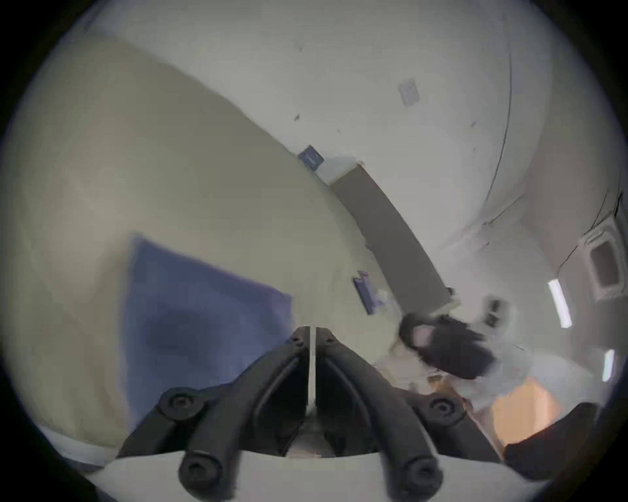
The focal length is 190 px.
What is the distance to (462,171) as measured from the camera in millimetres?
1884

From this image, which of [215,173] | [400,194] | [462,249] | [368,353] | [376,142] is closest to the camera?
[215,173]

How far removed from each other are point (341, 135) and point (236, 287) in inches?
50.37

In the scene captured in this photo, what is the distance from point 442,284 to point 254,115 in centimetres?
138.1

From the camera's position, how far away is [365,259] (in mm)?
911

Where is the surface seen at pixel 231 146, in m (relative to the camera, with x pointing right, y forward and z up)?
(-0.252, 0.467, 0.320)

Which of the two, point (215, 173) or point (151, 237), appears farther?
point (215, 173)

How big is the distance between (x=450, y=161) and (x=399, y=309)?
77.95 inches

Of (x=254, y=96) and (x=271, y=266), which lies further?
(x=254, y=96)

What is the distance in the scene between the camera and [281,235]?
43.6 cm

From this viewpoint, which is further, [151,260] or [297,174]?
[297,174]

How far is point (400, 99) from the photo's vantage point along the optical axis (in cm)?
95.3

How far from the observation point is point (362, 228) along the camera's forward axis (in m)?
1.15

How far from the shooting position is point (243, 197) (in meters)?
0.39

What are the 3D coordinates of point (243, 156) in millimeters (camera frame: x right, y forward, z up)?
(-218, 496, 293)

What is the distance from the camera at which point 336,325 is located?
41.1 centimetres

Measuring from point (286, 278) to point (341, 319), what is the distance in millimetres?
195

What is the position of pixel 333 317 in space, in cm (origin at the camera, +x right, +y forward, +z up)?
(4.6, 42.5, -15.7)

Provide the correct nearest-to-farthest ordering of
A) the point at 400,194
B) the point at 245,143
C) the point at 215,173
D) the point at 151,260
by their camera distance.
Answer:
the point at 151,260 < the point at 215,173 < the point at 245,143 < the point at 400,194

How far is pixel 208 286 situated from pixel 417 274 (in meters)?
0.97

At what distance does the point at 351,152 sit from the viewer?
4.204ft

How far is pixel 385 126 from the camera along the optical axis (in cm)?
114.2

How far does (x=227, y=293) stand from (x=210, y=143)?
39.9 centimetres
